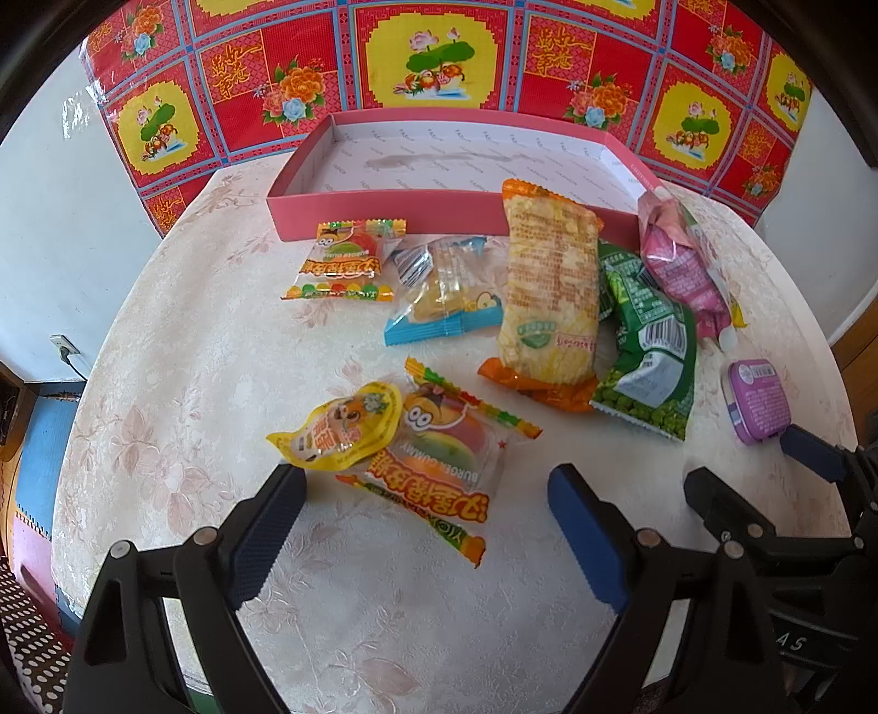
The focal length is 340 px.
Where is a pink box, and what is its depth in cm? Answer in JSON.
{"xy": [434, 169], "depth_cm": 22.3}
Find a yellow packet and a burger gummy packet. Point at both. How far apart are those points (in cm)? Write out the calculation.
Yellow packet: at (343, 432), depth ≈ 10.6 cm
Burger gummy packet: at (440, 467), depth ≈ 9.8 cm
Gap in the image plane ≈ 3.2 cm
Depth gap = 10.6 - 9.8 = 0.8 cm
Total distance = √(gap in the image plane² + depth gap²) = √(3.2² + 0.8²) = 3.3 cm
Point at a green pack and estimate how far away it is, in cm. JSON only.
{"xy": [647, 388], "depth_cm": 10.8}
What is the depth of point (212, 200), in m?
0.218
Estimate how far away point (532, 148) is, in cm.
25.6
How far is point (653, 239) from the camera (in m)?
0.113
